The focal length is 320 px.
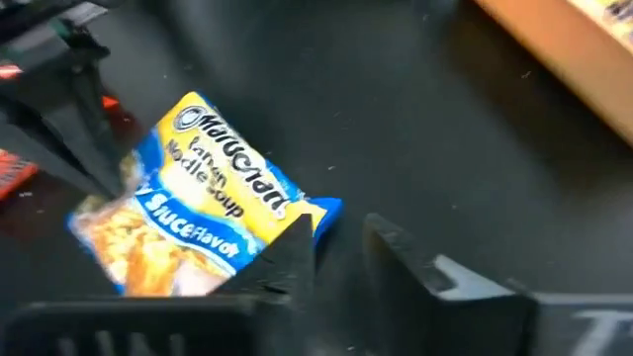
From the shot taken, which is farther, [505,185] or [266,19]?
[266,19]

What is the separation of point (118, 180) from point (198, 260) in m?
0.072

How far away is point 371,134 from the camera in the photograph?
0.194 m

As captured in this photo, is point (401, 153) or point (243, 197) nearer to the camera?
point (243, 197)

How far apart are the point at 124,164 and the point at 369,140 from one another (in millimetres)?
145

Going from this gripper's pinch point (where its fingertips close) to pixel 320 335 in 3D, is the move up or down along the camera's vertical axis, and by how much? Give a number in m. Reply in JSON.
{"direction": "down", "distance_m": 0.062}

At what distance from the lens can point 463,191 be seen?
17.5 cm

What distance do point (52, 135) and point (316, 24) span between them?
0.173 metres

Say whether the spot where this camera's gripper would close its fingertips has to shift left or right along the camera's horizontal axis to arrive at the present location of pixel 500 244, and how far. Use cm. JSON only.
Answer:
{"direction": "right", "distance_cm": 8.4}

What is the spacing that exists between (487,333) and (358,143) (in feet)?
0.510

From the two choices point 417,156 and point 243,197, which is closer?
point 243,197

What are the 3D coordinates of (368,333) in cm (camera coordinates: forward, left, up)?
(15.9, -2.6, -7.8)

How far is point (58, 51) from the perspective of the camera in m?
0.133

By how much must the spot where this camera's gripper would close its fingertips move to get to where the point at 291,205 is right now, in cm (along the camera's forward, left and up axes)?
(4.1, 2.1, 0.5)

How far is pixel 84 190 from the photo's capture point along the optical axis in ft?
0.559

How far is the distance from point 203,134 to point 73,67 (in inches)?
2.64

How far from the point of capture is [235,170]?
158 mm

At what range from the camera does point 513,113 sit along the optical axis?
0.606 ft

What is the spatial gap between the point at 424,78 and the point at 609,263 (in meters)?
0.134

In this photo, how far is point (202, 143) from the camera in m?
0.169

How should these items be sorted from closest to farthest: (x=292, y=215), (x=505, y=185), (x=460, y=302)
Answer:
(x=460, y=302) < (x=292, y=215) < (x=505, y=185)

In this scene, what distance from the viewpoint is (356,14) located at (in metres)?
0.227

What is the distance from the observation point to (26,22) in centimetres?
13.2

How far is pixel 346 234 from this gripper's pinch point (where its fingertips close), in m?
0.069

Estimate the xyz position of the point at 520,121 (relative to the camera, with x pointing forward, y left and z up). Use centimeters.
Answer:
(18.3, -11.7, 3.1)

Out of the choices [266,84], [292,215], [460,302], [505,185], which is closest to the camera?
[460,302]

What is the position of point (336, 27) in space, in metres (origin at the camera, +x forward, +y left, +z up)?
(0.226, -0.015, 0.104)
